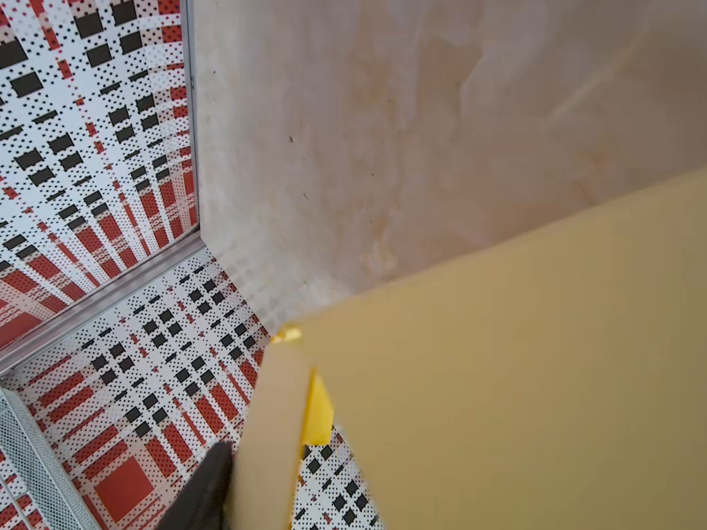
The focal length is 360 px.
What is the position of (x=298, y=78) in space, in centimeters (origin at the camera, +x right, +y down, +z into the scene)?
(-3.8, -11.6, 23.3)

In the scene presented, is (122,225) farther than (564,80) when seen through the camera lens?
Yes

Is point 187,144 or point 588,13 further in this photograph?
point 187,144

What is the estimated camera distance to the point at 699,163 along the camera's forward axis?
0.12 m

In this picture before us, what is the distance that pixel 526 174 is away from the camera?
0.17 metres

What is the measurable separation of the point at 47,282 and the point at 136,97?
32.5cm

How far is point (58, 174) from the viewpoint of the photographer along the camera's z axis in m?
0.38

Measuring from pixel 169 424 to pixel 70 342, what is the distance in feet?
0.76

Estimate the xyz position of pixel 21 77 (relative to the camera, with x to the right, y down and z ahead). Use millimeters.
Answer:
(-288, -152, 276)

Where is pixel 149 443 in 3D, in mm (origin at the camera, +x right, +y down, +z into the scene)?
(-368, 300, 611)

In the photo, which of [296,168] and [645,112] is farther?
[296,168]

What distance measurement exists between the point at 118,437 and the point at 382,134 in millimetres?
680

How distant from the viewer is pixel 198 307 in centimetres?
70.9

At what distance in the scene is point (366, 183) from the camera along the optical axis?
242 millimetres

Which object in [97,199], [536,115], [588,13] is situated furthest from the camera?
[97,199]

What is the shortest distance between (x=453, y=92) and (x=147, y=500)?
73.4 cm

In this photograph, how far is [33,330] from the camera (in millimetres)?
567

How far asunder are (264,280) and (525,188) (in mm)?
414

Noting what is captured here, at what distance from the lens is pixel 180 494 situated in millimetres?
73

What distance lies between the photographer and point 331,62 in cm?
20.6

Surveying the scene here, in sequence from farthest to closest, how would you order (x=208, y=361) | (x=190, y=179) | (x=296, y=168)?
(x=208, y=361), (x=190, y=179), (x=296, y=168)

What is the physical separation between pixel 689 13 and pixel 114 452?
0.79 m

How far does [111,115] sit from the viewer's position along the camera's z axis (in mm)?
377
